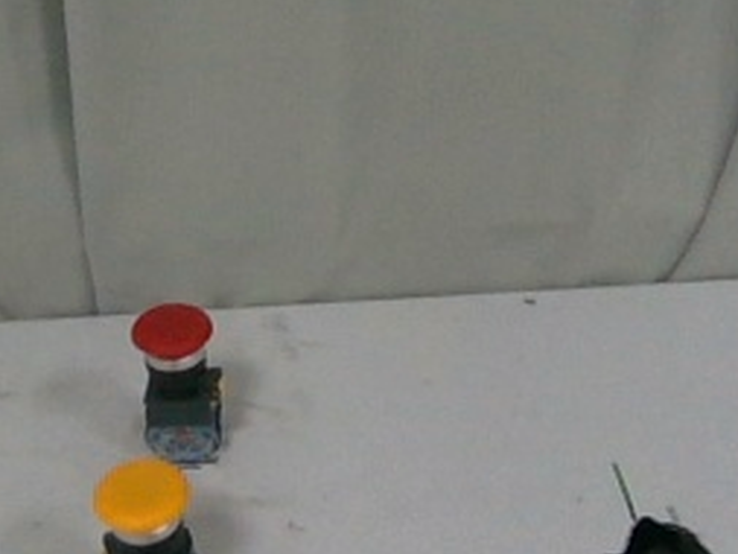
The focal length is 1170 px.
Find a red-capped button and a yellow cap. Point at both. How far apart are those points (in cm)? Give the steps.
Red-capped button: pixel (176, 330), depth ≈ 54.1 cm
Yellow cap: pixel (144, 494), depth ≈ 45.3 cm
Gap across the image ≈ 6.3 cm
Depth gap = 54.1 − 45.3 = 8.8 cm
Distance = √(gap across the image² + depth gap²) = √(6.3² + 8.8²) = 10.8 cm
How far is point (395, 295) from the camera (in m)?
0.67
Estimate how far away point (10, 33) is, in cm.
53.9
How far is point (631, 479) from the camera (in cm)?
55.4
